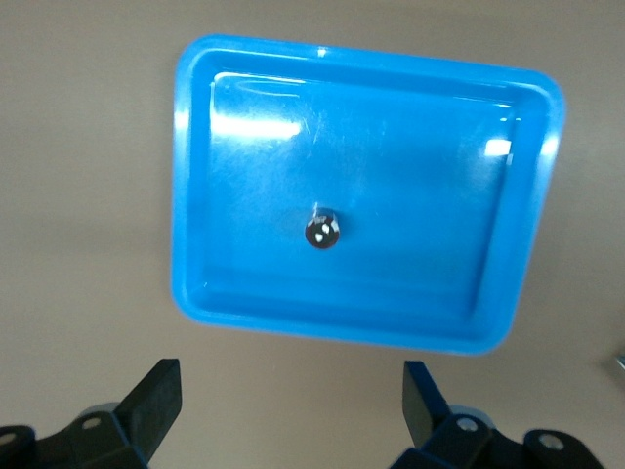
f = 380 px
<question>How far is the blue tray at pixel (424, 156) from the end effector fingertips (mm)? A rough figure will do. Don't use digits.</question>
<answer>two hundred sixty-six millimetres</answer>
